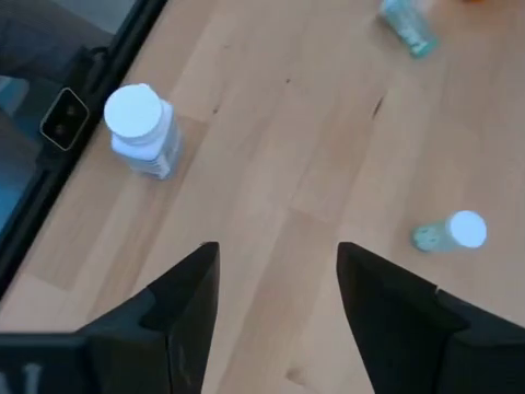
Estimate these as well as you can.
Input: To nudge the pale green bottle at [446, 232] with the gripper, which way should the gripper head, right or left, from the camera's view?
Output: right
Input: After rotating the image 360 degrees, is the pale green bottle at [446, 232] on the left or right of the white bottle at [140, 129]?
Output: right
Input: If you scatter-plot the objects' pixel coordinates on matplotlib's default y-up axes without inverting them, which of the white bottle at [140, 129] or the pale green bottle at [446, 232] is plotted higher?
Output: the pale green bottle
